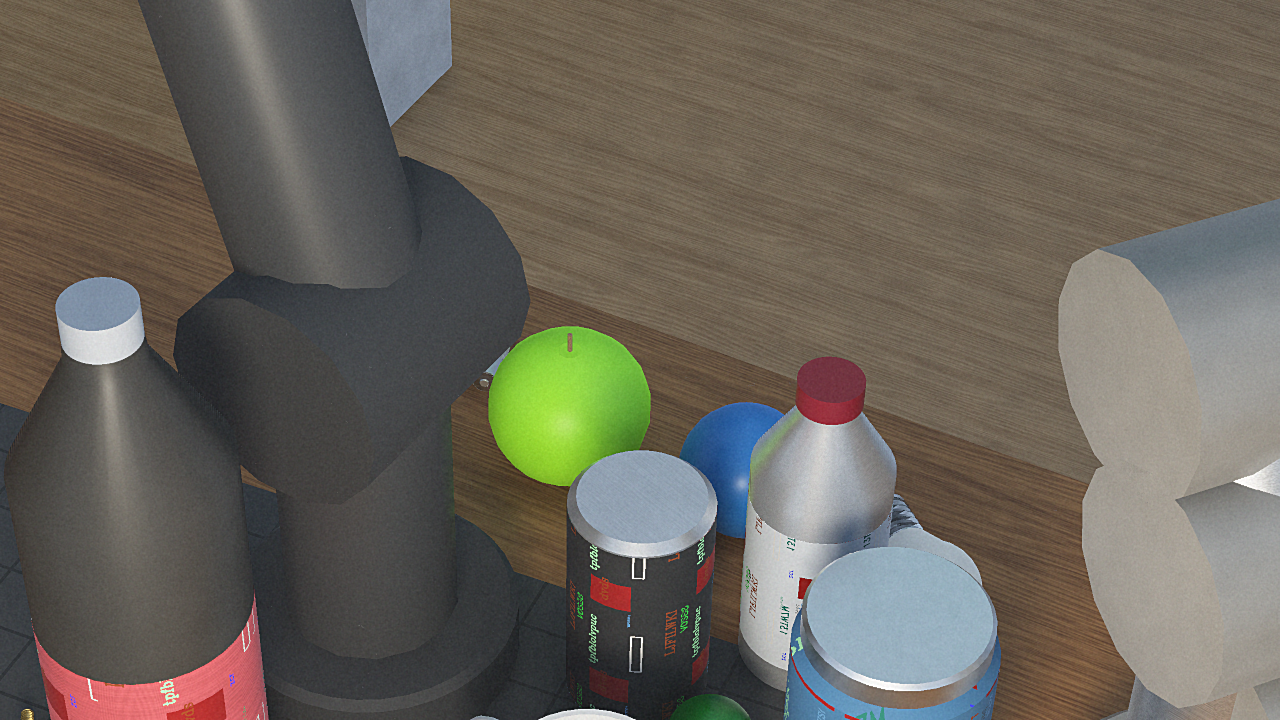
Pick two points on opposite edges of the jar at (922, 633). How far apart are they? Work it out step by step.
Actual size ~ 8.6 cm
Edge pixels: (791, 633), (996, 633)
Size in the image = 996 - 791 = 205 px
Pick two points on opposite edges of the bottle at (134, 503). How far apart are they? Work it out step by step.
Actual size ~ 8.5 cm
Edge pixels: (12, 517), (242, 491)
Size in the image = sqrt((242 - 12)**2 + (517 - 491)**2) = 231 px
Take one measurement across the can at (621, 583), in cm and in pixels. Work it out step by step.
Actual size ~ 6.5 cm
Edge pixels: (566, 582), (712, 587)
Size in the image = sqrt((712 - 566)**2 + (587 - 582)**2) = 146 px
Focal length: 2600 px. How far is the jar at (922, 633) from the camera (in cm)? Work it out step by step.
Distance from the camera = focal length * actual size / size in the image = 2600 * 8.6 / 205 = 109.1 cm
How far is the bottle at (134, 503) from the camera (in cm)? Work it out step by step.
Distance from the camera = focal length * actual size / size in the image = 2600 * 8.5 / 231 = 95.7 cm
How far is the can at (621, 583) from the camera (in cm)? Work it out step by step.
Distance from the camera = focal length * actual size / size in the image = 2600 * 6.5 / 146 = 115.8 cm
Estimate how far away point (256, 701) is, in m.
1.063
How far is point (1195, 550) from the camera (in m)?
0.957
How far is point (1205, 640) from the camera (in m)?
0.967
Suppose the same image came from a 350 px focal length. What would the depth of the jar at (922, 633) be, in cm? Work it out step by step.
Distance from the camera = focal length * actual size / size in the image = 350 * 8.6 / 205 = 14.7 cm
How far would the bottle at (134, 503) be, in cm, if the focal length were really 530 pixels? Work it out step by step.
Distance from the camera = focal length * actual size / size in the image = 530 * 8.5 / 231 = 19.5 cm
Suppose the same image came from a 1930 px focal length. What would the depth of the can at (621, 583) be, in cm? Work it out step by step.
Distance from the camera = focal length * actual size / size in the image = 1930 * 6.5 / 146 = 85.9 cm
